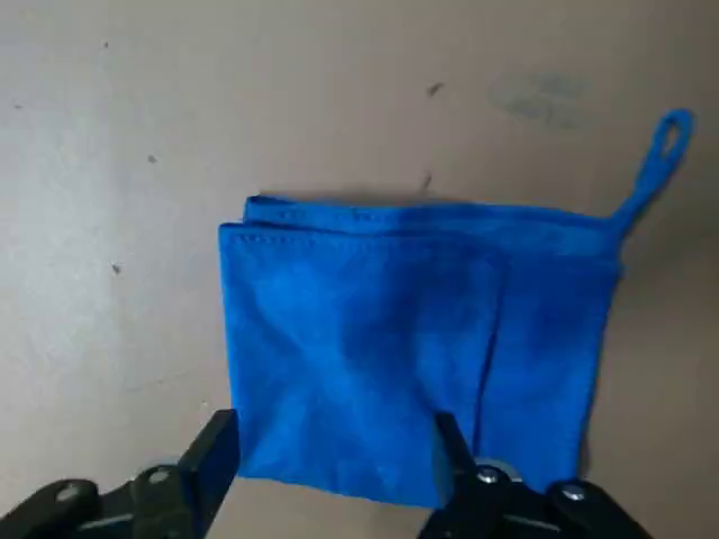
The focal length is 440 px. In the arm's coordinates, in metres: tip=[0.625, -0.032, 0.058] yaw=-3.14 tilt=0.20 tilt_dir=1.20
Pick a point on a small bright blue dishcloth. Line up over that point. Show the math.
Small bright blue dishcloth: at (375, 319)
Where the gripper would land: (348, 367)
Offset right in the picture ≈ 0.012 m
Offset up in the picture ≈ 0.024 m
Picture right, in the arm's axes = (cos(yaw), sin(yaw)) = (cos(-3.14), sin(-3.14)) = (-1.000, -0.002)
Picture up, in the arm's axes = (-sin(yaw), cos(yaw)) = (0.002, -1.000)
Move = offset right × picture right + offset up × picture up = 0.012 × (-1.000, -0.002) + 0.024 × (0.002, -1.000) = (-0.012, -0.024) m
New position = tip + move = (0.625, -0.032) + (-0.012, -0.024) = (0.613, -0.056) m
Distance to move = √((-0.012)² + (-0.024)²) = 0.027 m
Lined up before the move (within 0.02 m)? 0.027 ≥ 0.02, so no
